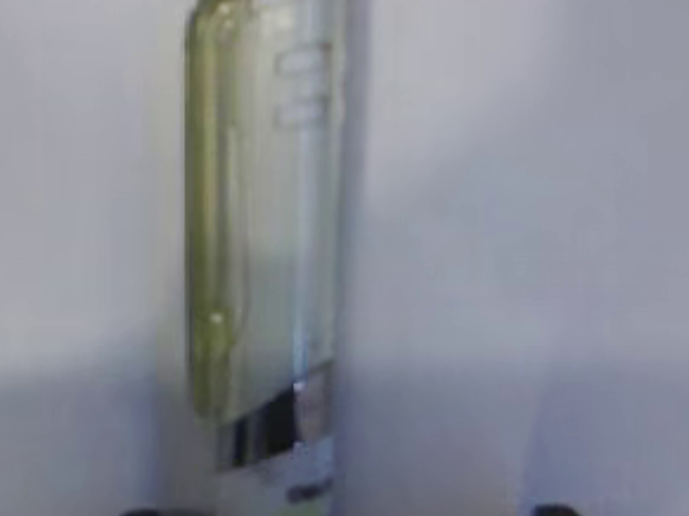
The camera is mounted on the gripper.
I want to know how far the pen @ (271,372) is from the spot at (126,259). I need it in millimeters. 21mm.
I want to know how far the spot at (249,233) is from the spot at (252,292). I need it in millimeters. 6mm.
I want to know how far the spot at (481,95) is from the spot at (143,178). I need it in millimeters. 36mm.
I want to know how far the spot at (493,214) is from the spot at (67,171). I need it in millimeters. 45mm.
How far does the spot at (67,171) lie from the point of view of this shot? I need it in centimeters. 12.1cm.
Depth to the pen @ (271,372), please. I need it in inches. 4.4in.
